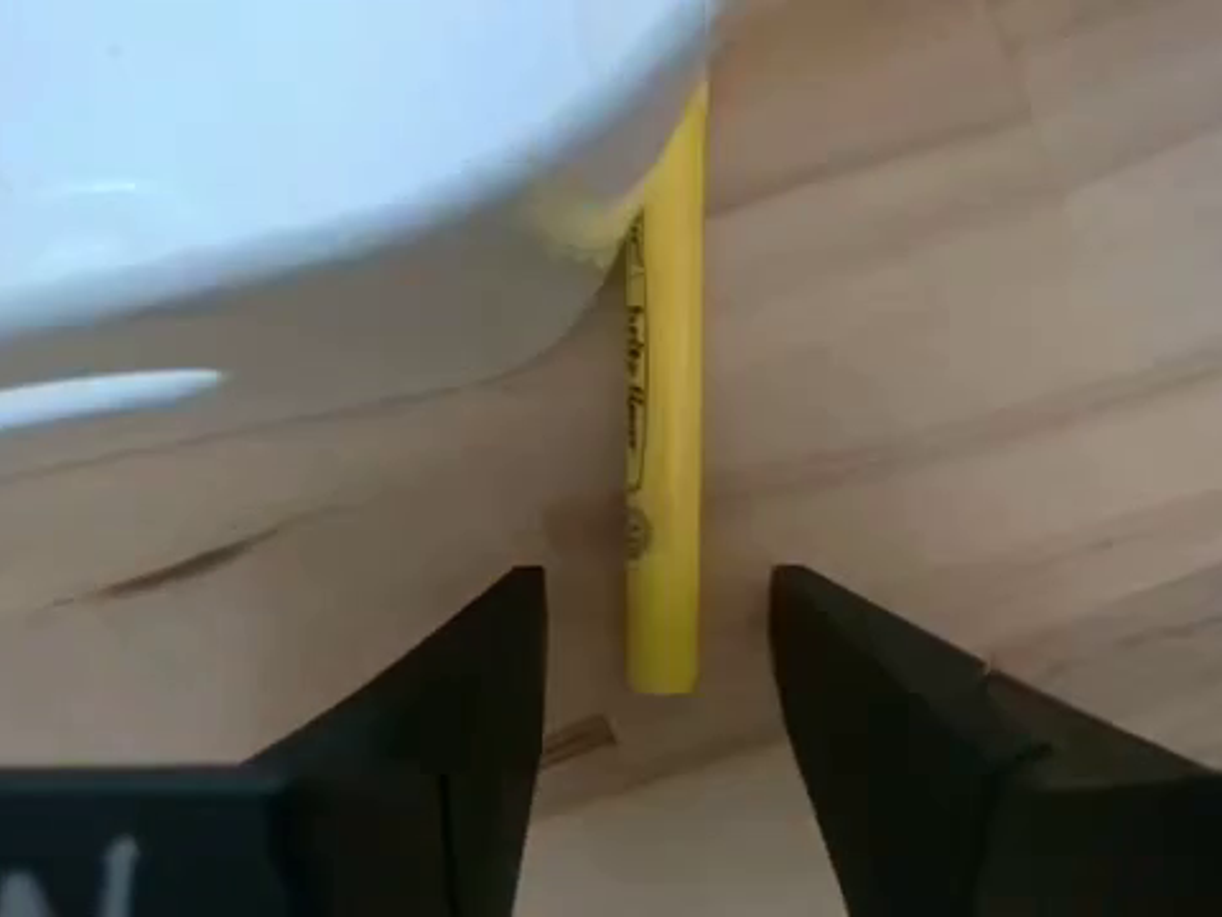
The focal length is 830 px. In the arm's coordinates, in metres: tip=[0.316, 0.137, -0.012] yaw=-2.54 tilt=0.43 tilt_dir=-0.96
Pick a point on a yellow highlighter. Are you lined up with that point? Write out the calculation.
Yellow highlighter: at (658, 485)
Spot straight below the gripper: (665, 609)
Error right in the image ≈ -0.001 m
Error up in the image ≈ 0.016 m
Image right, in the arm's axes = (cos(yaw), sin(yaw)) = (cos(-2.54), sin(-2.54)) = (-0.824, -0.566)
Image up, in the arm's axes = (-sin(yaw), cos(yaw)) = (0.566, -0.824)
Move = error right · image right + error up · image up = -0.001 · (-0.824, -0.566) + 0.016 · (0.566, -0.824) = (0.010, -0.013) m
New position = tip + move = (0.316, 0.137) + (0.010, -0.013) = (0.326, 0.124) m
Length of the move = √(0.010² + (-0.013)²) = 0.016 m
Lined up (within 0.02 m)? 0.016 < 0.02, so yes
